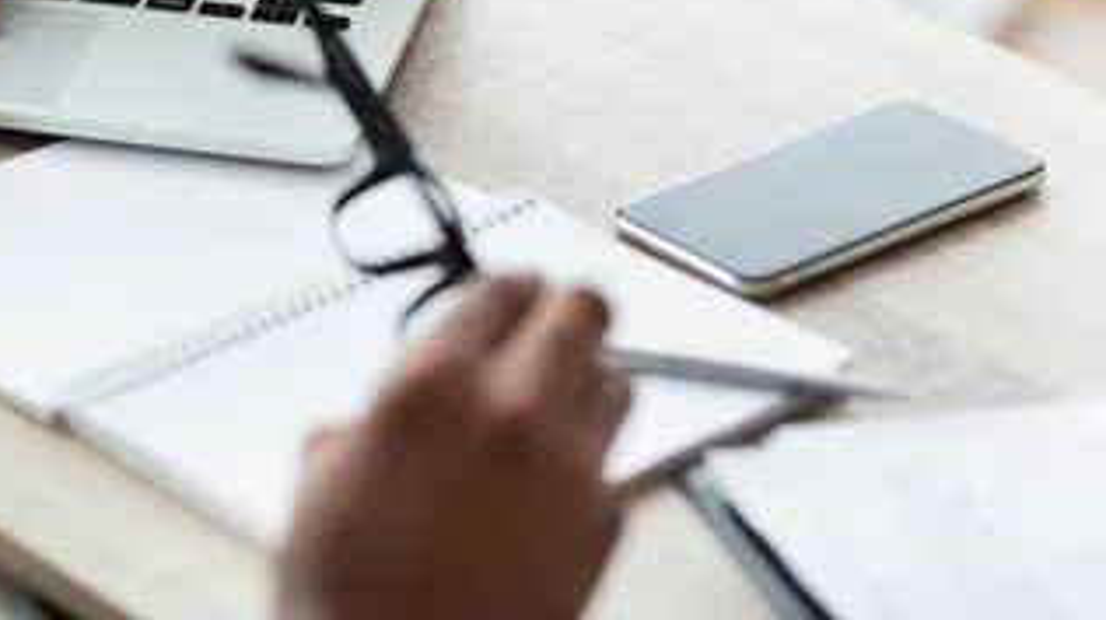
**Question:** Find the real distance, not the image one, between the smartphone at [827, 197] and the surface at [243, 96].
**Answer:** 19 centimetres

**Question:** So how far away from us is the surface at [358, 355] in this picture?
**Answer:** 144 centimetres

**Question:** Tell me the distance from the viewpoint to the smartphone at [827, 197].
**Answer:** 154 centimetres

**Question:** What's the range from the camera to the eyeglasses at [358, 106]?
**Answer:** 148 centimetres

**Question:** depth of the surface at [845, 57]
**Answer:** 164 centimetres

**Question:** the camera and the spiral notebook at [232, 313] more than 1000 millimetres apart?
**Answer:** Yes

